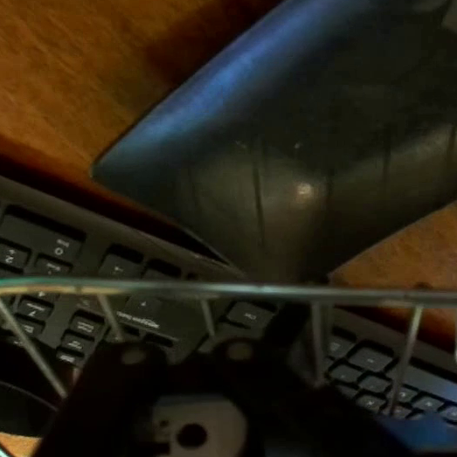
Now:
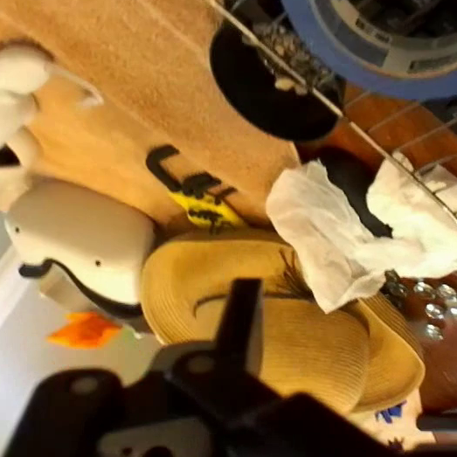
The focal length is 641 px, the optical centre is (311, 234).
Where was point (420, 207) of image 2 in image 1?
hidden
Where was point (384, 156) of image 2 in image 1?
hidden
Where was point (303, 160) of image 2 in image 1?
hidden
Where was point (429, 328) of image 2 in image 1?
out of view
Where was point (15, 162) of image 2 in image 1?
out of view
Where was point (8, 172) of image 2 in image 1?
out of view
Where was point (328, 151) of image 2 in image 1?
hidden
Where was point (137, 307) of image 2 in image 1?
out of view
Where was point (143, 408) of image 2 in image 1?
on the gripper
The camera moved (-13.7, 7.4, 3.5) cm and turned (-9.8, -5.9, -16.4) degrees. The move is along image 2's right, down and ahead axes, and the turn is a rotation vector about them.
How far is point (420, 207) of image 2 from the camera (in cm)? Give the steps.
Match in image 1: hidden, so can't triangulate
Depth by eye ~ 45.4 cm
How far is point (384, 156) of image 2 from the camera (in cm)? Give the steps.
Match in image 1: hidden, so can't triangulate
Depth by eye ~ 46.1 cm
